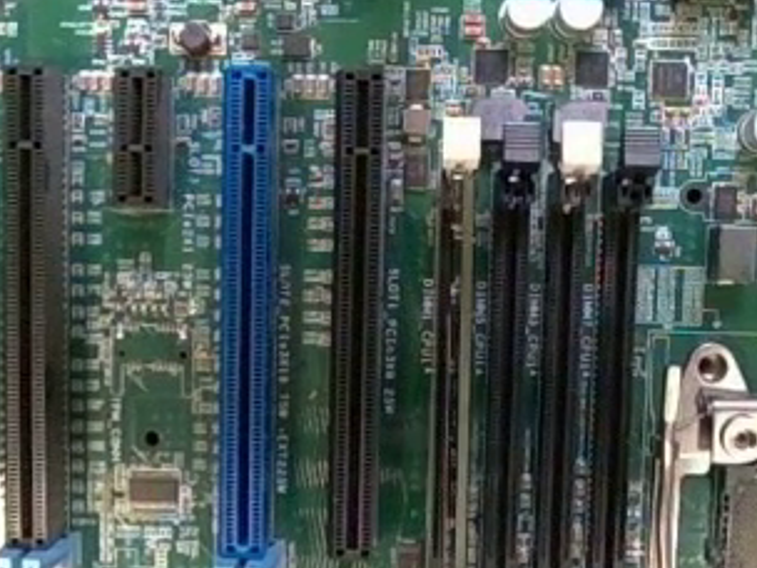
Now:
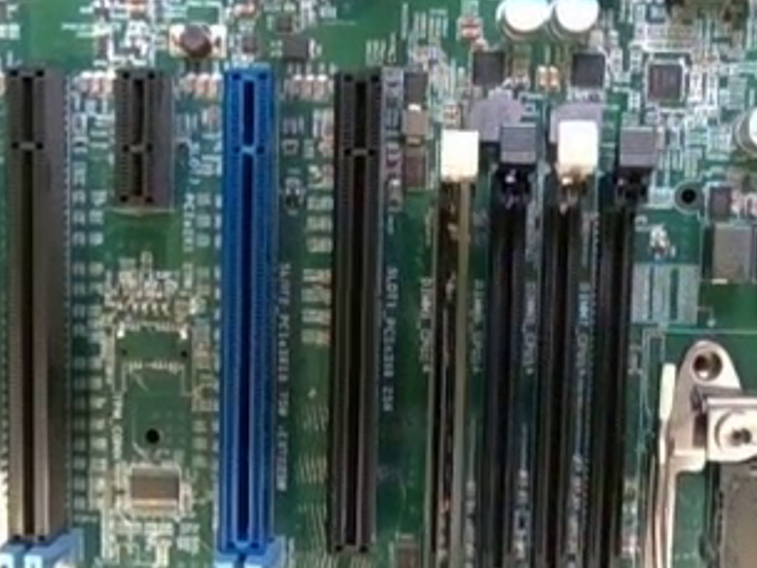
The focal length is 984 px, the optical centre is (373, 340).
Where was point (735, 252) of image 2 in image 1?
[741, 253]
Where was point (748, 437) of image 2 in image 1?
[753, 439]
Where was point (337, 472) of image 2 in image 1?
[338, 475]
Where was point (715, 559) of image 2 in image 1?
[721, 563]
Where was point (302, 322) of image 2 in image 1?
[303, 323]
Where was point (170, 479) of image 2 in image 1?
[169, 482]
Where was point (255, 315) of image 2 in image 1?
[255, 316]
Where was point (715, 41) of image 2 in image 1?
[721, 39]
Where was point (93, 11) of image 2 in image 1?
[92, 9]
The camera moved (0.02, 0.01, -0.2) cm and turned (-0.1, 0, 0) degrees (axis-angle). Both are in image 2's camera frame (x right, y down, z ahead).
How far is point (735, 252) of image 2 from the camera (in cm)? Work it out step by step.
Match in image 1: (741, 253)
Lens distortion: small
With the camera's turn undone = (741, 253) rotated by (0.1, 0, 0) degrees = (741, 251)
Shift in x = 741 - 735 = 6 px, too small to triangulate
Depth ≈ 18.2 cm
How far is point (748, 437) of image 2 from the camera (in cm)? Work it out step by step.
Match in image 1: (753, 439)
Lens distortion: small
With the camera's turn undone = (753, 439) rotated by (0.1, 0, 0) degrees = (753, 437)
Shift in x = 753 - 748 = 5 px, too small to triangulate
Depth ≈ 18.5 cm
